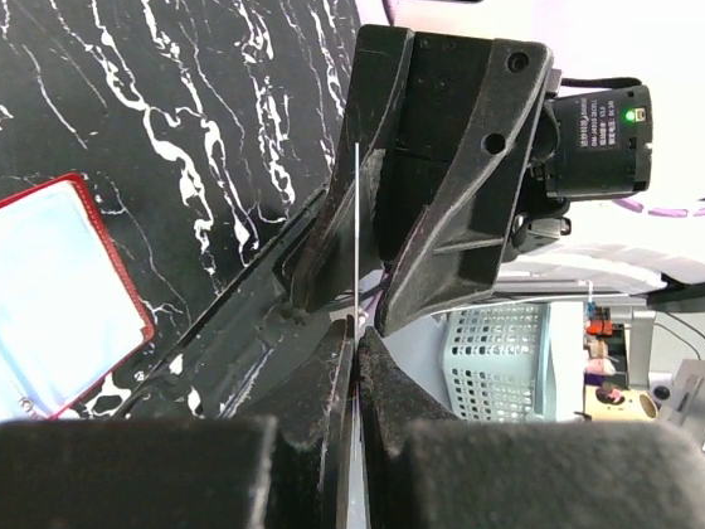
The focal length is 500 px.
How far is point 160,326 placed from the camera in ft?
1.02

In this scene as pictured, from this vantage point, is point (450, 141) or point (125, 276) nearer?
point (450, 141)

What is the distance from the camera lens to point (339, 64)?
550mm

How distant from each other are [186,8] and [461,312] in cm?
67.2

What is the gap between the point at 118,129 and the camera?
11.39 inches

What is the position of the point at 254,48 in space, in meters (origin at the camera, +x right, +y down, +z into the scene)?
(-0.081, -0.179, 0.412)

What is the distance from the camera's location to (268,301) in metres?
0.41

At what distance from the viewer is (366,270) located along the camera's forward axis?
211 millimetres

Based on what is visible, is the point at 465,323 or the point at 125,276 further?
the point at 465,323

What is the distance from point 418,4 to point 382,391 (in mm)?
191

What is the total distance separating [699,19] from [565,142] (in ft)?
2.24

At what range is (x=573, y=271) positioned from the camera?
17.43 inches

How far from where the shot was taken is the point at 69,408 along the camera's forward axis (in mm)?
254

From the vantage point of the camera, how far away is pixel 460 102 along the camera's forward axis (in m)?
0.20

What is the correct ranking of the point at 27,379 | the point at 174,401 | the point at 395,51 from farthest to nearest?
the point at 174,401 → the point at 27,379 → the point at 395,51

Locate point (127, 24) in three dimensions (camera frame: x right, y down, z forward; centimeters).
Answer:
(-13.5, -14.4, 29.8)

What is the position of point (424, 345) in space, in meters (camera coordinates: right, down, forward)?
(0.114, 0.128, 0.777)

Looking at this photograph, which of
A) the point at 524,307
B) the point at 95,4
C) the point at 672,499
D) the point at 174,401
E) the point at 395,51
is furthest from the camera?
the point at 524,307

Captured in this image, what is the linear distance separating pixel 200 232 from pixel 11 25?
15.3 centimetres

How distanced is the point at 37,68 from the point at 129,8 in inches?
3.15

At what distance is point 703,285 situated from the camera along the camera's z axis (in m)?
0.42

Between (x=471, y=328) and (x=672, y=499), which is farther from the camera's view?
(x=471, y=328)

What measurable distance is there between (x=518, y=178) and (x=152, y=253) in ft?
0.73
